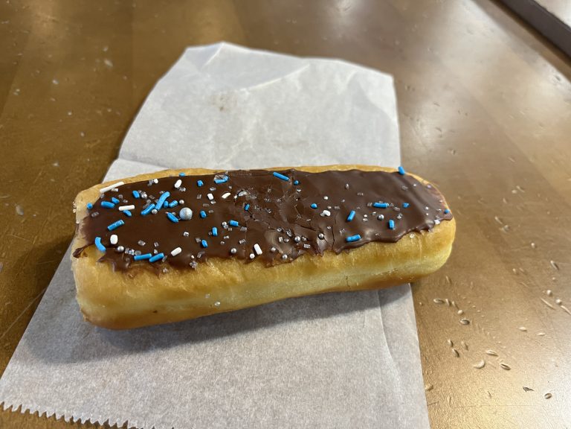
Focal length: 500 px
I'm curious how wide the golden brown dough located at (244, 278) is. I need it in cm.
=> It measures about 5.1 centimeters.
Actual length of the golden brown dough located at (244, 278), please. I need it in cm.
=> Looks like 14.0 centimeters.
